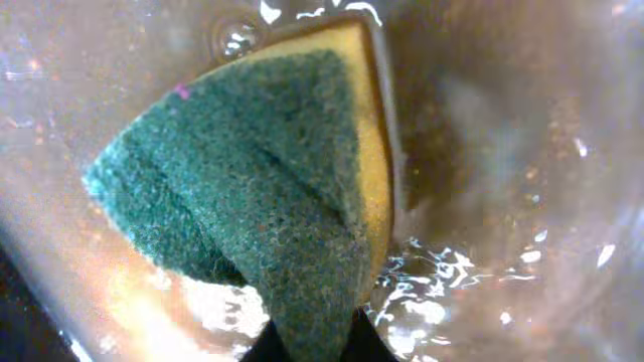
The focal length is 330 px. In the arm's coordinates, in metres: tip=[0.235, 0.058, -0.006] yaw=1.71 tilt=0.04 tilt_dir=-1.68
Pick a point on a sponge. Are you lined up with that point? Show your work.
Sponge: at (272, 191)
Going straight down, the gripper lands at: (319, 288)
Error right in the image ≈ -0.011 m
Error up in the image ≈ 0.035 m
Image right, in the arm's axes = (cos(yaw), sin(yaw)) = (cos(1.71), sin(1.71)) = (-0.139, 0.990)
Image up, in the arm's axes = (-sin(yaw), cos(yaw)) = (-0.990, -0.139)
Move = error right × image right + error up × image up = -0.011 × (-0.139, 0.990) + 0.035 × (-0.990, -0.139) = (-0.033, -0.016) m
New position = tip + move = (0.235, 0.058) + (-0.033, -0.016) = (0.202, 0.042) m
Distance to move = √((-0.033)² + (-0.016)²) = 0.037 m
Lined up (within 0.02 m)? 0.037 ≥ 0.02, so no
